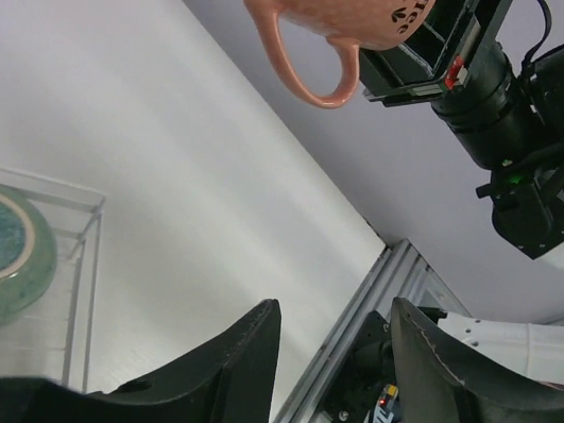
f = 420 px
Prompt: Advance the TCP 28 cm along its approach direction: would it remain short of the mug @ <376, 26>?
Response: No

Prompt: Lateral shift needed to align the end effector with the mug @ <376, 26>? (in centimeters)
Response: Right 1.8 cm

